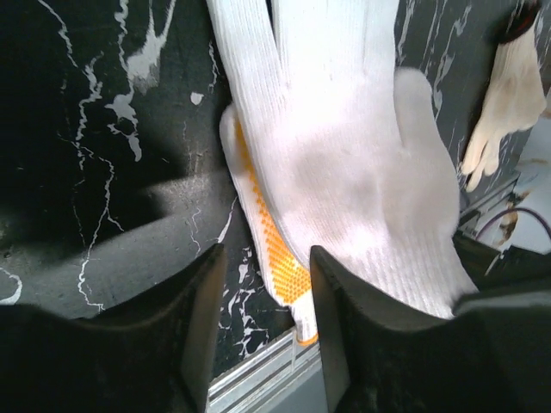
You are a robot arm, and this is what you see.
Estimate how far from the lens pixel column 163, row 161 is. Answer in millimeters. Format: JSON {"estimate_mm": 145}
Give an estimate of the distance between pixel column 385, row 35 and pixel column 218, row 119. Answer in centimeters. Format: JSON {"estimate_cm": 10.5}
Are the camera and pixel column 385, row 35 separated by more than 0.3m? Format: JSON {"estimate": false}
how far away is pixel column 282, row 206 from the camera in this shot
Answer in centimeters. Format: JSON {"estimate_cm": 16.2}
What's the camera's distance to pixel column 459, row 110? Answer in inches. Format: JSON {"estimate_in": 13.0}
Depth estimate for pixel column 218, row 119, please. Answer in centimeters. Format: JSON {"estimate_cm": 15.4}
